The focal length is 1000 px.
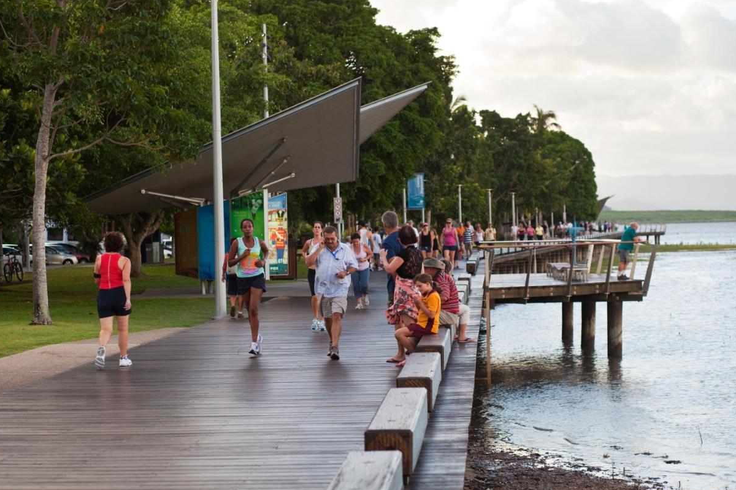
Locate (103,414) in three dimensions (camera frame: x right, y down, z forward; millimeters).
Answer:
(-2394, 1540, 9045)

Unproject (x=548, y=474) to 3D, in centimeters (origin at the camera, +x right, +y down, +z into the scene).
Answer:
(237, 303, 1310)

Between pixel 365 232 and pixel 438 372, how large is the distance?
2074 centimetres

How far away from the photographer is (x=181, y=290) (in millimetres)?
29914

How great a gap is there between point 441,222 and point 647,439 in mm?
61808

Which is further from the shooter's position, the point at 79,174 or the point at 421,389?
the point at 79,174

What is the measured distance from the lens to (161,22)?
19.0 meters

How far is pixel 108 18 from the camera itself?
19622mm

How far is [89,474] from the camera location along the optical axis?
6850 millimetres

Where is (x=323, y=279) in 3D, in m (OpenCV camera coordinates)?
(-0.54, 0.42, 12.12)

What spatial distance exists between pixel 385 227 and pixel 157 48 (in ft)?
28.0

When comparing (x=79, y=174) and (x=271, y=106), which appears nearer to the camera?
(x=79, y=174)

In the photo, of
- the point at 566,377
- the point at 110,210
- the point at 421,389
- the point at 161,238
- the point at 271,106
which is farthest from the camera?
the point at 161,238

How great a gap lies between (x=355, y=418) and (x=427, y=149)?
40.6m

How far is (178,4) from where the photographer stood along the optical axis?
32875 millimetres

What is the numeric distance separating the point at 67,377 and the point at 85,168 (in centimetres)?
1709

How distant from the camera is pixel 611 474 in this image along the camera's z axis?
43.7ft

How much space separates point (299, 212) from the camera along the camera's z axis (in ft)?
138

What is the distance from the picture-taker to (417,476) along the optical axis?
7.03 meters

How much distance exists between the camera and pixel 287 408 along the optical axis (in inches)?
361

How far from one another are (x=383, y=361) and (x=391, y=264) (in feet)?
4.58

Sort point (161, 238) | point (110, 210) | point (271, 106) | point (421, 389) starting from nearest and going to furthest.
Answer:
1. point (421, 389)
2. point (110, 210)
3. point (271, 106)
4. point (161, 238)

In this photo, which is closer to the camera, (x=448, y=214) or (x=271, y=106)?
(x=271, y=106)
